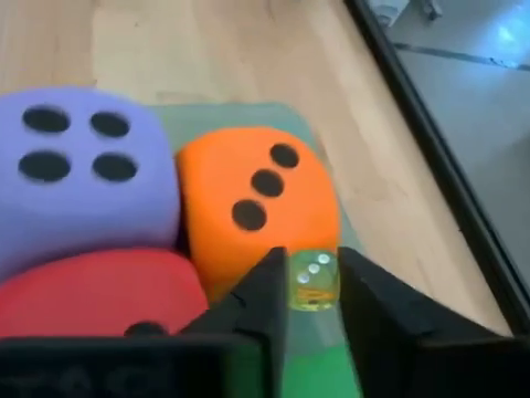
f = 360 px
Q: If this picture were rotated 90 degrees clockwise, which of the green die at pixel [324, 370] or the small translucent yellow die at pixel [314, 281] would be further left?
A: The green die.
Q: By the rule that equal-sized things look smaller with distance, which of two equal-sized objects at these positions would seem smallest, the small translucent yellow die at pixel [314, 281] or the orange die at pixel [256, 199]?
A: The orange die.
